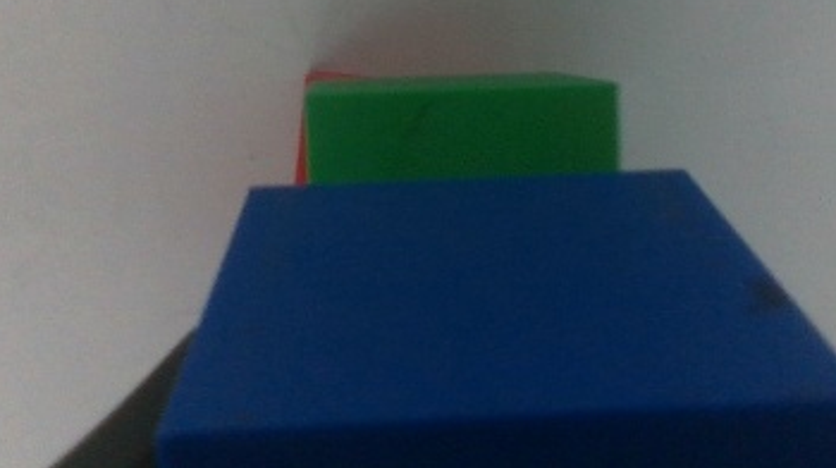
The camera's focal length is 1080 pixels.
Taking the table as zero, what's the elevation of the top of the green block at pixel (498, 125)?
9.7 centimeters
